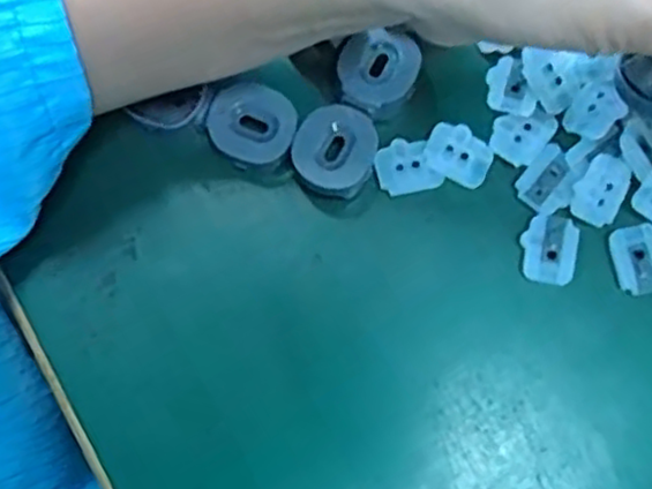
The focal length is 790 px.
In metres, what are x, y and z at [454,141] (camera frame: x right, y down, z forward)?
(0.042, -0.034, 0.256)

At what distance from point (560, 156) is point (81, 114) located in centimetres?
14.8

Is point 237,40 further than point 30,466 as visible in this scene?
No

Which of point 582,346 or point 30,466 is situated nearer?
point 30,466

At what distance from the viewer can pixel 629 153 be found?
0.825ft

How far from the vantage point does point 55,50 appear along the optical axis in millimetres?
202

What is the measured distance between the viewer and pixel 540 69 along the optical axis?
0.256m

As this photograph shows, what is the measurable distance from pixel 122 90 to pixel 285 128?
5.1cm

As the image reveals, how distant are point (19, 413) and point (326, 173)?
0.119 meters

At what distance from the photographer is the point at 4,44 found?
0.198 meters

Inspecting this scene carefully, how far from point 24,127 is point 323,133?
87 mm

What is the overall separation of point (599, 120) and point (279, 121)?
0.104 meters

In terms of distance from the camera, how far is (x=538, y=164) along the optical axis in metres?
0.256

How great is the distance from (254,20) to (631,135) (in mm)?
129

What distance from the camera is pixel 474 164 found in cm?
25.8

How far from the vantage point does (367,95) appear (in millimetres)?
251

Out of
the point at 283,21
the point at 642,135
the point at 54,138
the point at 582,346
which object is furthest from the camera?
the point at 582,346

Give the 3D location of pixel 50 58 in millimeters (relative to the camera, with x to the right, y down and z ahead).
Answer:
(-69, -47, 203)

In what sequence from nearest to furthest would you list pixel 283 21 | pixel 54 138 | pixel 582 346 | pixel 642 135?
pixel 283 21
pixel 54 138
pixel 642 135
pixel 582 346

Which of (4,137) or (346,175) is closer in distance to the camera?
(4,137)

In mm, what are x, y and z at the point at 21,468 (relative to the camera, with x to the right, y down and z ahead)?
(-96, 71, 254)

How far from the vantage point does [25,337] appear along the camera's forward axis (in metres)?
0.262

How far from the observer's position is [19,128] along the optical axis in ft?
0.700
